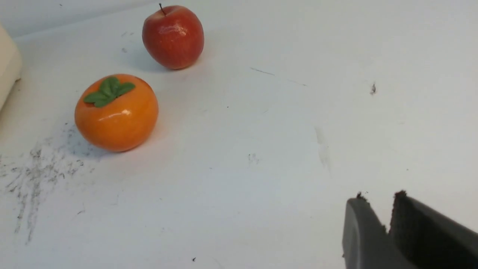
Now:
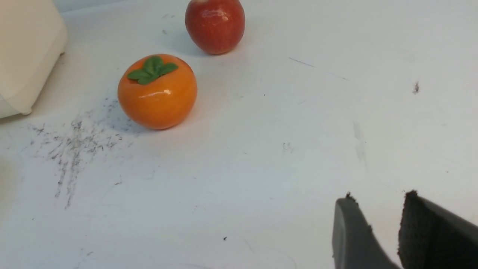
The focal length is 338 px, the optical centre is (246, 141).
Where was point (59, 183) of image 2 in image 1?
[18, 217]
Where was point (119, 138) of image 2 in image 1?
[81, 164]
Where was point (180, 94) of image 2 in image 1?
[139, 114]
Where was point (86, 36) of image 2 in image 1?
[42, 59]
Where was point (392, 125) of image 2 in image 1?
[352, 127]
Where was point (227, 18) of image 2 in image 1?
[184, 33]
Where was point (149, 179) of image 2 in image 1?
[114, 204]
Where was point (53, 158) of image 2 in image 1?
[11, 191]
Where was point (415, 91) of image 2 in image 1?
[372, 92]
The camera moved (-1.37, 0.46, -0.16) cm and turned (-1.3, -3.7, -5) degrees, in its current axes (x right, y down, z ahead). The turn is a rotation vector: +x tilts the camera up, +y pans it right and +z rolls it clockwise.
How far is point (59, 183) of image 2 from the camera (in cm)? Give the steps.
In image 1: (18, 217)
Lens distortion: small
Corrected for the turn = (18, 217) rotated by (1.3, 3.7, 5) degrees = (44, 188)
Shift in x = 44 - 59 = -15 px
Pixels from centre = 44 - 246 = -202 px
Depth = (focal length * move right - pixels from centre * move ahead) / shift = (338 * (-1.37) - (-202) * (-0.16)) / (-15) = (-463.06 - 32.32) / (-15) = -495.38 / (-15) = 33.0 cm
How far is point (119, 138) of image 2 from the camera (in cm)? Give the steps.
In image 1: (81, 164)
Lens distortion: small
Corrected for the turn = (81, 164) rotated by (1.3, 3.7, 5) degrees = (106, 143)
Shift in x = 106 - 119 = -13 px
Pixels from centre = 106 - 246 = -140 px
Depth = (focal length * move right - pixels from centre * move ahead) / shift = (338 * (-1.37) - (-140) * (-0.16)) / (-13) = (-463.06 - 22.4) / (-13) = -485.46 / (-13) = 37.3 cm
